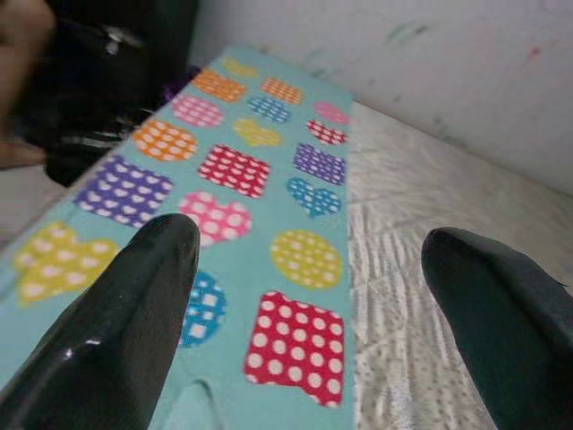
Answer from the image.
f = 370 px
1. How far off is point (239, 138) from the blanket located at (269, 171), in cm? Return JSON.
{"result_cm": 12.2}
2. Is point (28, 276) nearer the camera than the blanket located at (269, 171), or is it the reverse? Return JSON.
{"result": "point (28, 276)"}
3. From the camera's viewpoint, is point (319, 167) closer in than point (133, 275)? Return JSON.
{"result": false}
4. How far back from the lens is point (239, 138), in cm? Return JSON.
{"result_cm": 84.2}
5. Between point (133, 275) and point (319, 167), what's the distance, in cm? Return JSON.
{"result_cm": 83.0}
6. Estimate the real-world distance between point (28, 276) and point (429, 270). [cm] Return JSON.
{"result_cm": 48.2}
7. Is point (429, 270) farther from the camera than point (107, 19), or is it the other way around? Return JSON.
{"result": "point (107, 19)"}
